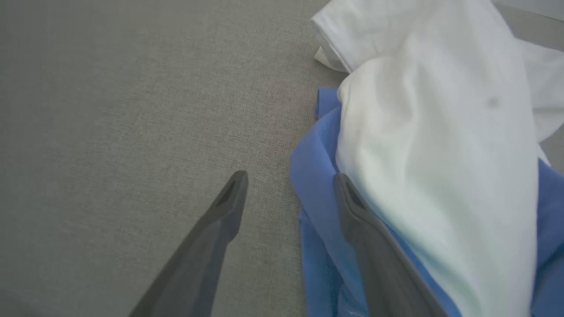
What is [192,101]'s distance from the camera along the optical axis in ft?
0.635

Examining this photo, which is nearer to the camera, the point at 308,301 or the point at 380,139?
the point at 380,139

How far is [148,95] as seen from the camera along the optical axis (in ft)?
0.643

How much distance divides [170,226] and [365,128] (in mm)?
148

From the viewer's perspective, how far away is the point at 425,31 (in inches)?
5.20

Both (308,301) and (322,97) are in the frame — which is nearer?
(308,301)

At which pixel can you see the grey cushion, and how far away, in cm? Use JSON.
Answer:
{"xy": [132, 110], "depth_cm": 19.0}

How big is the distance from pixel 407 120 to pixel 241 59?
165 millimetres

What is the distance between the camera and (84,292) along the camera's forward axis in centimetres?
14.6

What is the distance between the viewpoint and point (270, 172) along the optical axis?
169 millimetres

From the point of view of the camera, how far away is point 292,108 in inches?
7.55

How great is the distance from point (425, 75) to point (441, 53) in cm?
1.7

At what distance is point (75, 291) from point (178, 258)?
157 millimetres

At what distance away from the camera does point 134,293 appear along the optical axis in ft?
0.475

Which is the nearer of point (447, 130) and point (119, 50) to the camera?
point (447, 130)

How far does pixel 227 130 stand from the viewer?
7.19 inches

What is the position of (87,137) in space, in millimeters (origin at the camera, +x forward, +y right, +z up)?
(181, -166, 17)

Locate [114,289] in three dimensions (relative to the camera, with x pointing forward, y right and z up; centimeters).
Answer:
(14.6, -11.7, -9.2)
